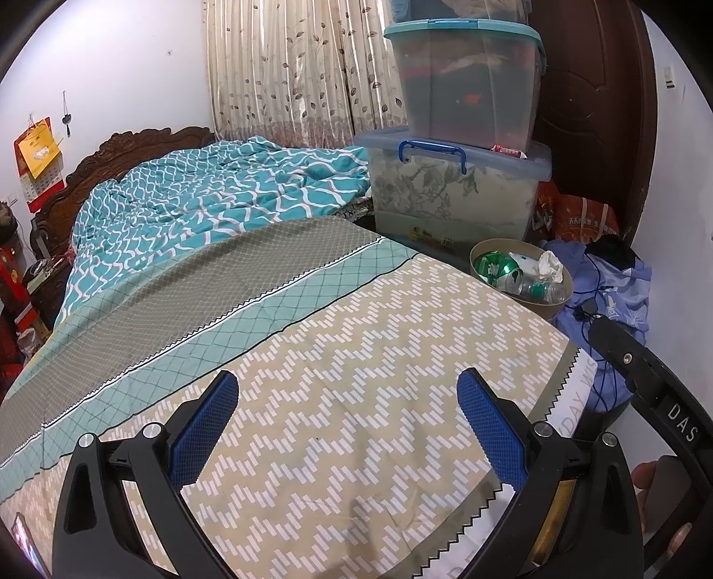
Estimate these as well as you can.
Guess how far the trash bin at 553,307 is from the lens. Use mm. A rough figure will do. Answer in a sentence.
As far as I can tell, the trash bin at 553,307 is 359 millimeters from the camera.
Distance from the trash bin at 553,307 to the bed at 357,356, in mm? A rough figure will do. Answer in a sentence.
A string stretched from the bed at 357,356 to the trash bin at 553,307 would measure 334 millimeters.
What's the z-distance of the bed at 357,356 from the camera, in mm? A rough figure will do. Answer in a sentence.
Along the camera's viewing axis, the bed at 357,356 is 298 millimeters out.
